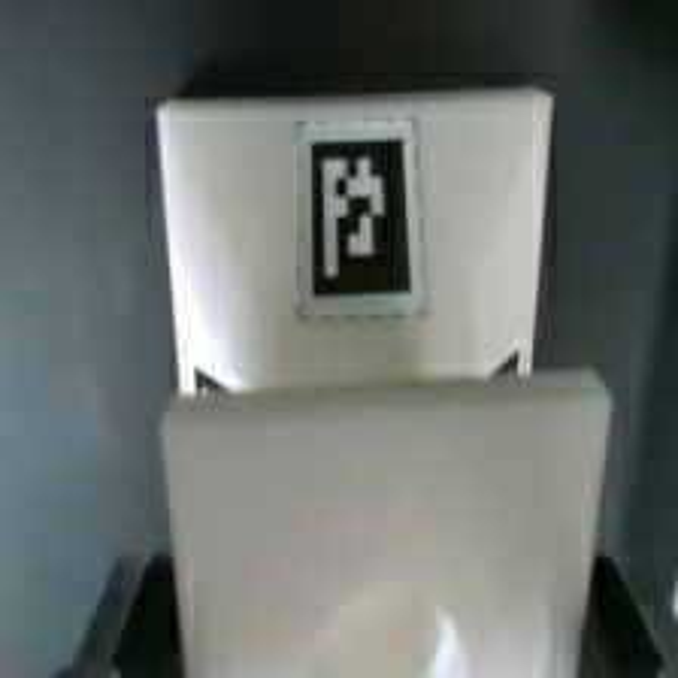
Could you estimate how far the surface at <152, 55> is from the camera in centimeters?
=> around 10.8 centimeters
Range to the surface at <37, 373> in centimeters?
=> around 12.1 centimeters
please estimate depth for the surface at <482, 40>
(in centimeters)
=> around 11.1 centimeters
